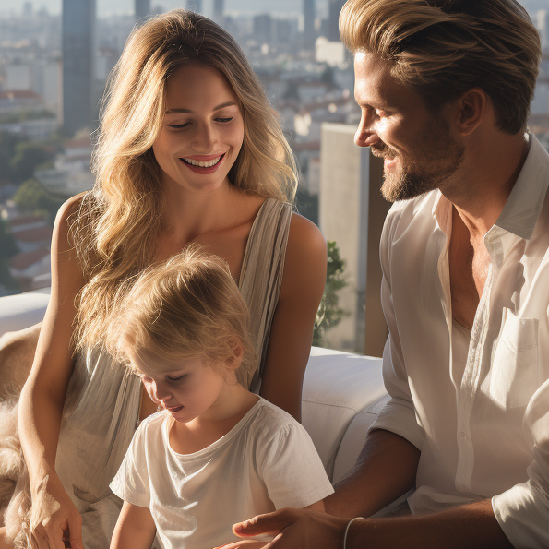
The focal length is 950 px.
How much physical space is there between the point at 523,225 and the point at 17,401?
1.21 meters

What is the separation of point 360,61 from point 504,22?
0.73ft

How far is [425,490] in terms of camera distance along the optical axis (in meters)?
1.66

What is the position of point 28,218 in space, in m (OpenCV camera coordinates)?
(-0.90, -0.21, 3.42)

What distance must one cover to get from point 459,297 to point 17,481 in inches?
38.6

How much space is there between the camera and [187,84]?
1.76 m

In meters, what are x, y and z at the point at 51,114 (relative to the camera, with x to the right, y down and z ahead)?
(-0.80, -0.57, 3.36)

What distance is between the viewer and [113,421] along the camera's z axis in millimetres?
1885

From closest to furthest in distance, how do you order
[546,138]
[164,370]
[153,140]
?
1. [164,370]
2. [153,140]
3. [546,138]

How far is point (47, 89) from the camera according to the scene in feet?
11.0

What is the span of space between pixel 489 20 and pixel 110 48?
6.60 feet

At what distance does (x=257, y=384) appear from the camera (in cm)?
183

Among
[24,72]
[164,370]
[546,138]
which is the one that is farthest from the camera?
[24,72]

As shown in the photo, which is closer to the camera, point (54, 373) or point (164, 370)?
point (164, 370)

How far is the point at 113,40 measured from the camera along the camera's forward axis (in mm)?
3174

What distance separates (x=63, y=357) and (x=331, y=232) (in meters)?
1.09

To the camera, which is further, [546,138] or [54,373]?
[546,138]

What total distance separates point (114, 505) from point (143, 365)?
1.63 ft

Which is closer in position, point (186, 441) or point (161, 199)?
point (186, 441)

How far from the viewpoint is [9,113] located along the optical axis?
340cm

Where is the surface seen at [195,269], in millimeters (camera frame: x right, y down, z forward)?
(-128, -7, 1523)

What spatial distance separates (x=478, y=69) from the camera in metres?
1.43

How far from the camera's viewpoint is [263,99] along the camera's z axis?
1.89m
